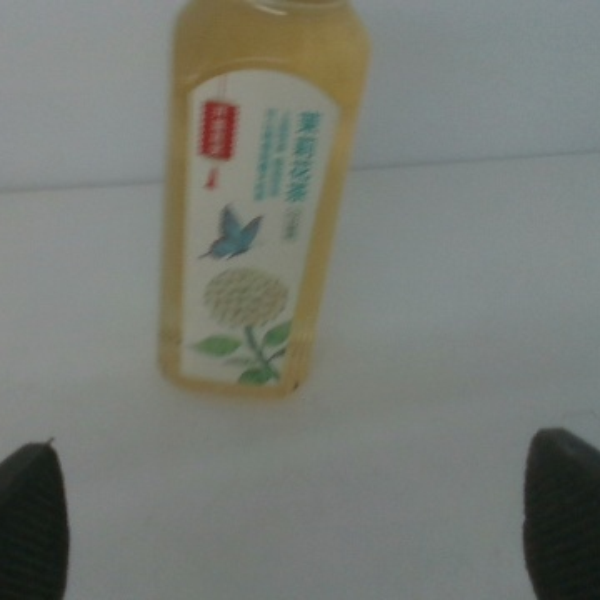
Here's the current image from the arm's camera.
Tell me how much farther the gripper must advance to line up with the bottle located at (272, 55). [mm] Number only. 120
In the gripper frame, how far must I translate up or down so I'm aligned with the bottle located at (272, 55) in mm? up 56
